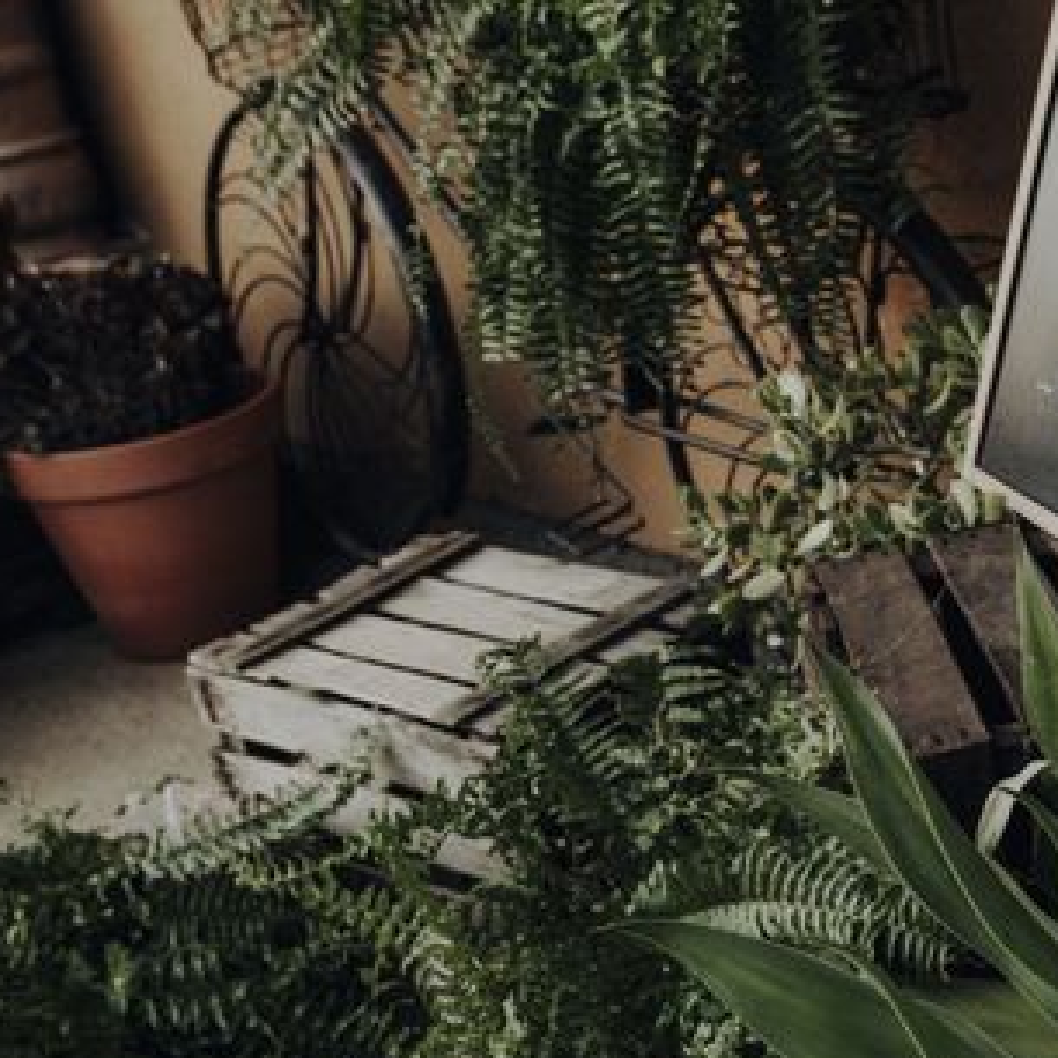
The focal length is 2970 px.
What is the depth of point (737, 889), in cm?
214.0
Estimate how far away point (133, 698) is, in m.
3.028
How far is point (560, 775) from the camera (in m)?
2.224
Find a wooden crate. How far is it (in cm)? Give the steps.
Location: (417, 667)
Edges: (216, 740), (688, 581)
Apparent span = √((688 - 216)² + (740 - 581)²) = 498 px
Actual span ≈ 41.4 cm
Distance from the camera = focal length × actual span / apparent span = 2970 × 41.4 / 498 = 246.9 cm
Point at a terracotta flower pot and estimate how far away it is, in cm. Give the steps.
Location: (168, 525)
Edges: (67, 563), (275, 487)
Apparent span = √((275 - 67)² + (563 - 487)²) = 221 px
Actual span ≈ 22.5 cm
Distance from the camera = focal length × actual span / apparent span = 2970 × 22.5 / 221 = 302.4 cm
